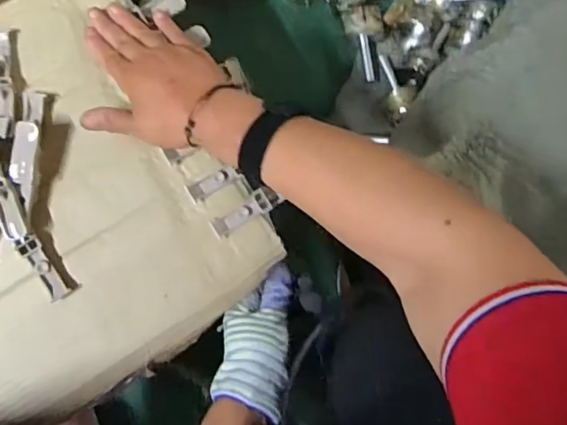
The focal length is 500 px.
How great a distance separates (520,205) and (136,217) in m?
0.512

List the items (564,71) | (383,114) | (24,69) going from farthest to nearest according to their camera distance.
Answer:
1. (383,114)
2. (564,71)
3. (24,69)

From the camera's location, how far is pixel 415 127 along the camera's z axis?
708mm

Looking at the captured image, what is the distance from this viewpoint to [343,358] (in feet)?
1.542

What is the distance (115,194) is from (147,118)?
0.293 ft

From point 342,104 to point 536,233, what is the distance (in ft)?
1.100

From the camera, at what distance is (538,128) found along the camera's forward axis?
2.213 feet

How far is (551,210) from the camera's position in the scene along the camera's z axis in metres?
0.701

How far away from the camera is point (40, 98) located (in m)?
0.442

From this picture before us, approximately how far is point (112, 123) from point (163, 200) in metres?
0.086

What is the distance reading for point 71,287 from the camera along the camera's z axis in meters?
0.439

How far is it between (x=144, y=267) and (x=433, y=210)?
271mm

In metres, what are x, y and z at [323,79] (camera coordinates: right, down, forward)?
(0.064, -0.214, 0.814)

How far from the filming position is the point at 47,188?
0.443 m

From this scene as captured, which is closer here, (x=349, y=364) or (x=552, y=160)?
(x=349, y=364)

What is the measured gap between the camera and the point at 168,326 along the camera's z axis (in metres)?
0.454

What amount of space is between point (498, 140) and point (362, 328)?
0.359 metres

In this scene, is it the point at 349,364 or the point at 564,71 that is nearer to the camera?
the point at 349,364

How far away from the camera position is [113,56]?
1.439 ft

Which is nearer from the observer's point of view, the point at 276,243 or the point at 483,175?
the point at 276,243

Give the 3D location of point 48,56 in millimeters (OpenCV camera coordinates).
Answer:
(-221, -147, 458)

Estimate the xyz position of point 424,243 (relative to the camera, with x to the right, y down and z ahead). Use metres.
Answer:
(0.082, 0.018, 0.300)

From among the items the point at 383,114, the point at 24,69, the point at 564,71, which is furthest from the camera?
the point at 383,114
